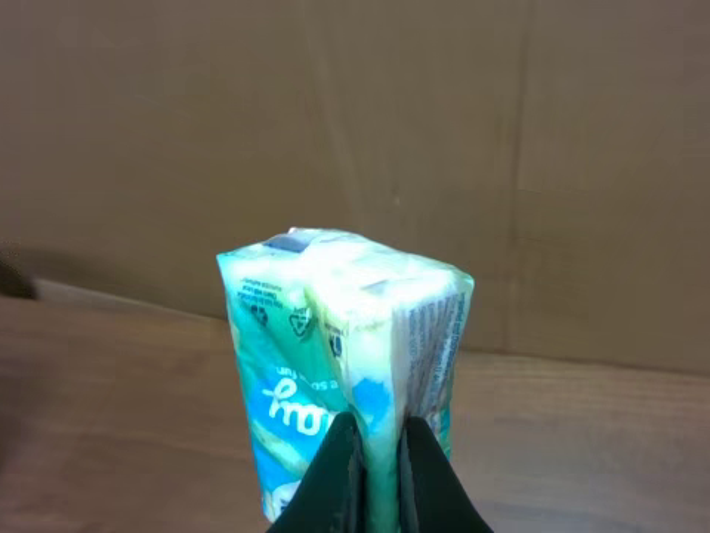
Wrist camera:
please estimate depth for the point at (122,397)
Tell me briefly. Answer: Approximately 60.8 centimetres.
Please tell me the depth of the point at (73,28) as seen from the camera. Tell me briefly. Answer: Somewhere near 38.9 centimetres.
Could you estimate how far the point at (500,45) is from the camera? Tell me briefly. Answer: Maybe 28.2 centimetres.
Is the green-and-white soft packet at (348,356) further back in the scene than the point at (161,302)? Reply YES or NO. Answer: NO
Of the two, the point at (67,107) and the point at (210,89), which one is farther back? Answer in a sentence. Answer: The point at (67,107) is the farther one.
Distance of the point at (490,335) from camera < 70 centimetres? Reply YES or NO. Answer: YES
